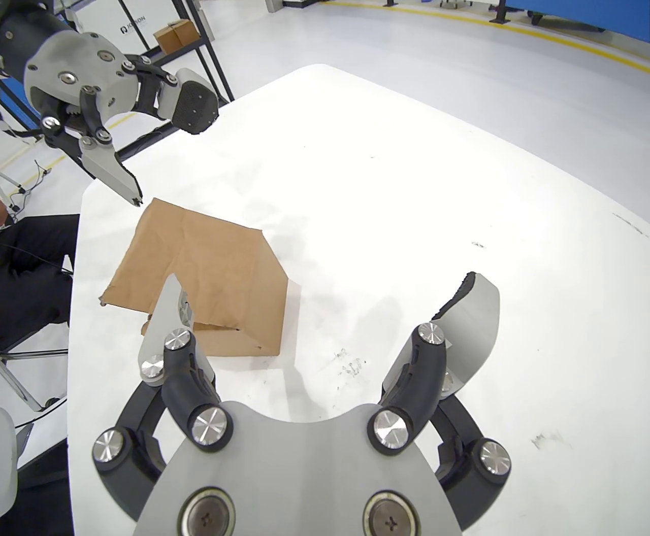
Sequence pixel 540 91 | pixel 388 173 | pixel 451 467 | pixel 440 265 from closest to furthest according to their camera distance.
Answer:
1. pixel 451 467
2. pixel 440 265
3. pixel 388 173
4. pixel 540 91

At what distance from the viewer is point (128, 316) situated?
288 mm

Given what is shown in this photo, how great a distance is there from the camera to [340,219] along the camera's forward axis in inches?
11.19

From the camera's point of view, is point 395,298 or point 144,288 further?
point 395,298

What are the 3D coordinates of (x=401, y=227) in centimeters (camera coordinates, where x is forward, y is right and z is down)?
(25.8, 10.0, -3.8)

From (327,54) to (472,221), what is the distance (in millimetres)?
2809

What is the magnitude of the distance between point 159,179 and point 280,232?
0.963 feet

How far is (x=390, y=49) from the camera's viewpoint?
2.061 metres

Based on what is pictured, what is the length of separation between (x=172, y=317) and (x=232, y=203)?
281mm

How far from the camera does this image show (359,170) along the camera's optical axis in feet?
1.050

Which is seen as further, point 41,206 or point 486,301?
point 41,206

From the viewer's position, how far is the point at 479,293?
0.266ft

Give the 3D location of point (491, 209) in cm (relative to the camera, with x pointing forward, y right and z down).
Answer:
(24.2, 19.3, -5.7)

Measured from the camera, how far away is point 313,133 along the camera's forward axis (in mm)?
393

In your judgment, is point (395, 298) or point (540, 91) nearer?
point (395, 298)

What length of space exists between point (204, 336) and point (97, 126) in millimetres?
163

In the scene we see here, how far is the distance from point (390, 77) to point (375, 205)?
2125 mm

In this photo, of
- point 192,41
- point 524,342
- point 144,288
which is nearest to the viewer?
point 144,288

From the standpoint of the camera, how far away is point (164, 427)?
212 mm

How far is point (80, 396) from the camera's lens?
24.8 cm

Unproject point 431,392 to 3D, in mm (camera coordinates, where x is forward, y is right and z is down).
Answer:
(63, 33, 35)

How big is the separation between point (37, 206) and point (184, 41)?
179.4 centimetres

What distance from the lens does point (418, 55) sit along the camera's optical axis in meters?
1.918
